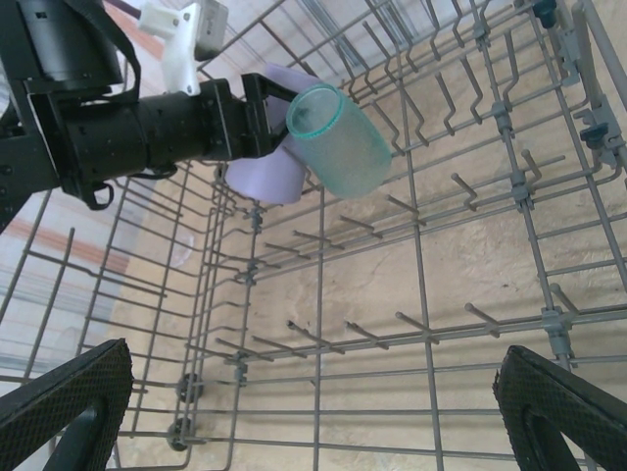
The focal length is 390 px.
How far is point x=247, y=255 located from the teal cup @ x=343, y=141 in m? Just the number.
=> 0.269
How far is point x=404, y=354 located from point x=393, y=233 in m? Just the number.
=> 0.124
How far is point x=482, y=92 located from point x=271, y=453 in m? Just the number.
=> 0.432
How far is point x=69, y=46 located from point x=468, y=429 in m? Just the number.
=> 0.384
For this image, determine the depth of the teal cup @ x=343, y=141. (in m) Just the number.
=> 0.333
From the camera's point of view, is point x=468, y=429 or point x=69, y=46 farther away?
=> point x=468, y=429
